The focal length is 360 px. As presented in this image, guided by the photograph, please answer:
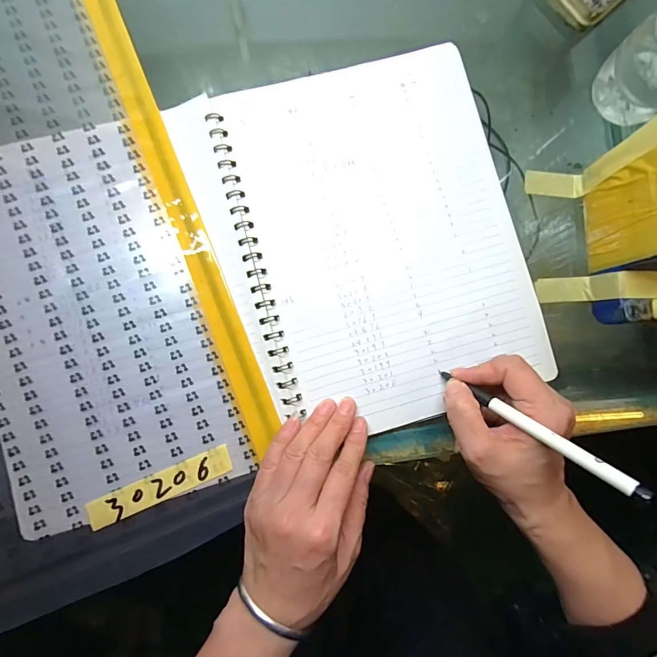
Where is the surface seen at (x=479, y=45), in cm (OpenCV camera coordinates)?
(21.3, -39.9, 50.8)

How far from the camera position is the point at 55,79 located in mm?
281

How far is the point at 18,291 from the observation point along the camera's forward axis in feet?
0.879

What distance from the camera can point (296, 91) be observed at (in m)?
0.291

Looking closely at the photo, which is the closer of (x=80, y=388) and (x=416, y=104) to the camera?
(x=80, y=388)

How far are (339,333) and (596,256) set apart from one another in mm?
215

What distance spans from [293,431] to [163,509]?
0.369ft

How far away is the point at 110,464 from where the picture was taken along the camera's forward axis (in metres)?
0.265

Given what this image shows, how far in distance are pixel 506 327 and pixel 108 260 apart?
313 millimetres

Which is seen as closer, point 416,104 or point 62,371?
point 62,371

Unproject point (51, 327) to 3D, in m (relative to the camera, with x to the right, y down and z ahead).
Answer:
(-0.206, -0.001, 0.268)

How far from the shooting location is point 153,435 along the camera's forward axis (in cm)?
26.7

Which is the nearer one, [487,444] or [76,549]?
[487,444]

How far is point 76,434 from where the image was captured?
0.263 metres

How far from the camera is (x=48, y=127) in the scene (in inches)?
10.90

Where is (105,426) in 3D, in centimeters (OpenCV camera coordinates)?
(-16.5, 7.2, 26.7)

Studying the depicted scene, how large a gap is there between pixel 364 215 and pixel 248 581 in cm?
27.7

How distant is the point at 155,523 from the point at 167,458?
0.163 feet

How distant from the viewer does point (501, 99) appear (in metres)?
0.502

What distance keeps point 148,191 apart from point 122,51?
116 mm

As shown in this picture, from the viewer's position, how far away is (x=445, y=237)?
290mm
